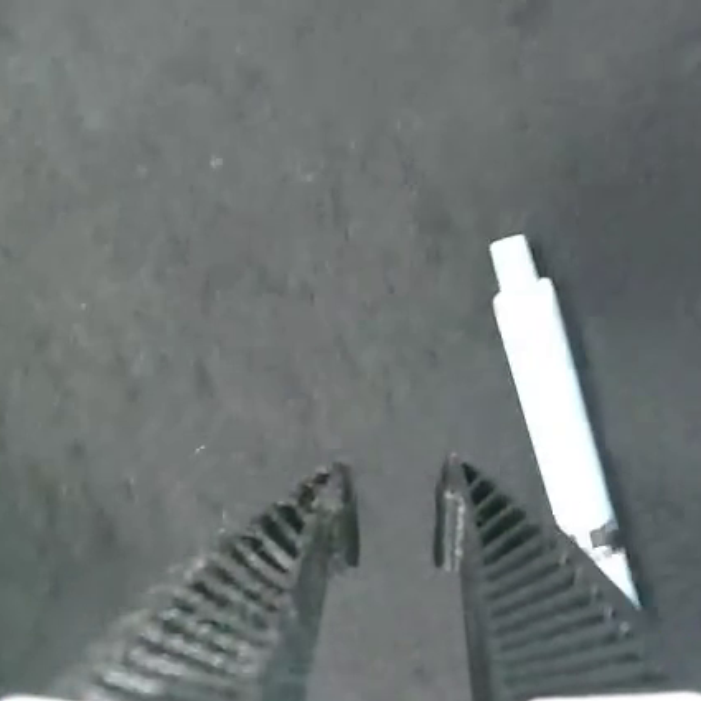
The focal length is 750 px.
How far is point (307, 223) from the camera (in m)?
0.164
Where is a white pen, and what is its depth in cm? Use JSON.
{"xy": [553, 414], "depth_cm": 15.8}
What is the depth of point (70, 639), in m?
0.195
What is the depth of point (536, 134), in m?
0.153
